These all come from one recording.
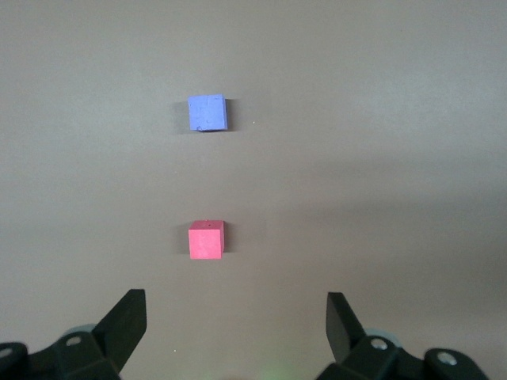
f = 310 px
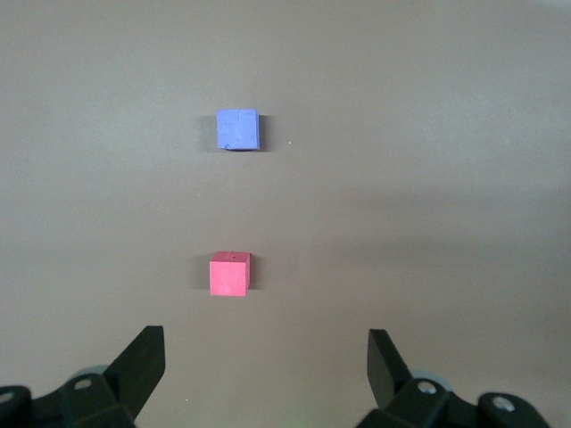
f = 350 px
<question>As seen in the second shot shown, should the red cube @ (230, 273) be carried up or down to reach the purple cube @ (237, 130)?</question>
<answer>up</answer>
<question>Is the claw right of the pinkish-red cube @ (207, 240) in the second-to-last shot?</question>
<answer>yes</answer>
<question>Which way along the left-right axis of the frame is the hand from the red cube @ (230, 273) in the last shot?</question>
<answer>right</answer>
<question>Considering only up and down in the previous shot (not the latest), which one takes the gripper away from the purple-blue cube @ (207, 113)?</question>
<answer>down</answer>
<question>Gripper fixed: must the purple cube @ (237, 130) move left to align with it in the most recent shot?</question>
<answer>no</answer>
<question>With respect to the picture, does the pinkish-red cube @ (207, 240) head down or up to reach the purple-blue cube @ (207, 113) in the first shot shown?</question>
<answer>up</answer>
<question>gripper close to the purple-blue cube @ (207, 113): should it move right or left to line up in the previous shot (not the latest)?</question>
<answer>left</answer>
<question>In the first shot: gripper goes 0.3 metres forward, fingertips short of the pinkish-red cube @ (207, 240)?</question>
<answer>yes</answer>
